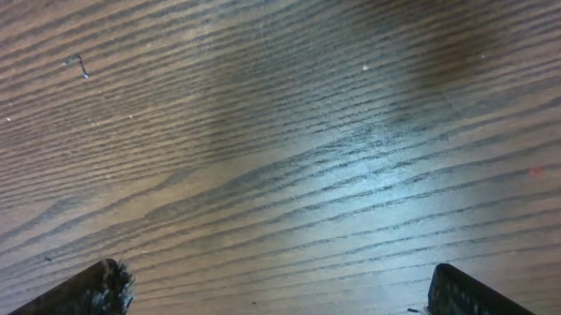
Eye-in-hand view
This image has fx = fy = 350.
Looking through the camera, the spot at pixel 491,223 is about 5.6 in away.
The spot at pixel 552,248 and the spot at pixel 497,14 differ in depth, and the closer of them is the spot at pixel 497,14.
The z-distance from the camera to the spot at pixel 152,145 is 5.9 in.
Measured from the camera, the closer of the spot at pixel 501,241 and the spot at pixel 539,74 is the spot at pixel 539,74.
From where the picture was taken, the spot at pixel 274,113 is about 5.2 in away.
